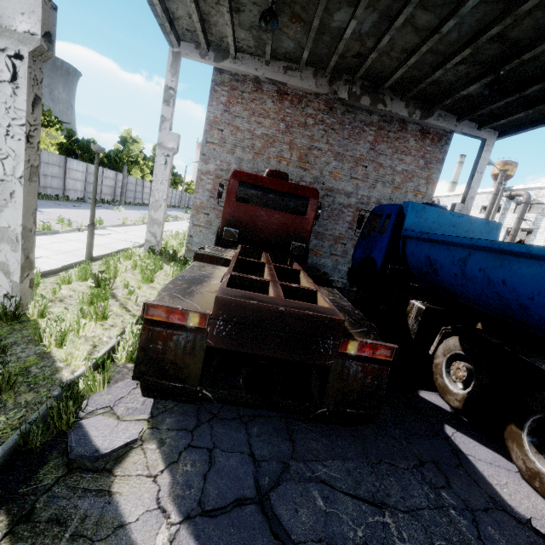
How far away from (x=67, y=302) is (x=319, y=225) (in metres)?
9.79

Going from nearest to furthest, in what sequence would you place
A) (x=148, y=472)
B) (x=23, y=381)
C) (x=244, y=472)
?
(x=148, y=472) → (x=244, y=472) → (x=23, y=381)

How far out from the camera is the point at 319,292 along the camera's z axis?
3895 mm

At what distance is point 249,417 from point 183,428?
2.71 ft

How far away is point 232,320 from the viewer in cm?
285

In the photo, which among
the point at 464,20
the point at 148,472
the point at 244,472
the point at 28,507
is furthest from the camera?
the point at 464,20

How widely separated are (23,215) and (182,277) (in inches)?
116

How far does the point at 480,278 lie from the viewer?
4.92 metres

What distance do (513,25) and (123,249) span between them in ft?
43.9

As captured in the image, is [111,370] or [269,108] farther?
[269,108]

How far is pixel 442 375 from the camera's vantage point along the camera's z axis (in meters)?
5.13

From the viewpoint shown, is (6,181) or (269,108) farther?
(269,108)

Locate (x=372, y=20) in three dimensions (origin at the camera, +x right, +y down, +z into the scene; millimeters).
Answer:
(2824, -7127, 7691)

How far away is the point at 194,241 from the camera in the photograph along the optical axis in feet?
40.2

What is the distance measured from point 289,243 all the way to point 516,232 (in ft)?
100

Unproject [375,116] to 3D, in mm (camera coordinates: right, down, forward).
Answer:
(4383, -6675, 11641)

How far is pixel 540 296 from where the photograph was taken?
153 inches

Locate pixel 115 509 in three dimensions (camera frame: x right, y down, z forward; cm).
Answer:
(-128, 193, 222)

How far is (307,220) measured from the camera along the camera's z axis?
8539 mm

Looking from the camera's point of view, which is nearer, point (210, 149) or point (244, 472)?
point (244, 472)

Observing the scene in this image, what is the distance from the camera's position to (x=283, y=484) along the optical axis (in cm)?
261

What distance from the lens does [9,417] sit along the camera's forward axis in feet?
9.20

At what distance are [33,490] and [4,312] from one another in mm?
3350
